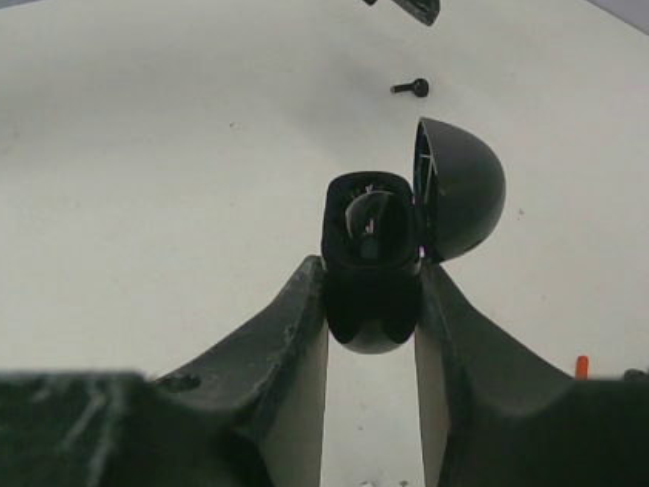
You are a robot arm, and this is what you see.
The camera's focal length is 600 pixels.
The scene depth at the spot at pixel <244, 77> is 0.528 metres.
The spot at pixel <386, 31> appears at a camera distance of 0.580 metres.
Of the spot at pixel <367, 319> and the spot at pixel <475, 131>, the more distant from the viewpoint is the spot at pixel <475, 131>.
The depth of the spot at pixel <358, 63> exceeds that of the spot at pixel <232, 171> by 0.094 metres.
Relative to the camera, the spot at pixel <541, 224> sits at a depth of 0.408 metres.
The spot at pixel <358, 63> and the spot at pixel <541, 224> sit about 0.236 metres from each other.
The distance from the spot at pixel <475, 131> to the spot at pixel <386, 31> is 0.170 metres.
Between the spot at pixel <232, 171> and the spot at pixel <367, 319>, the distance is 0.336 metres.
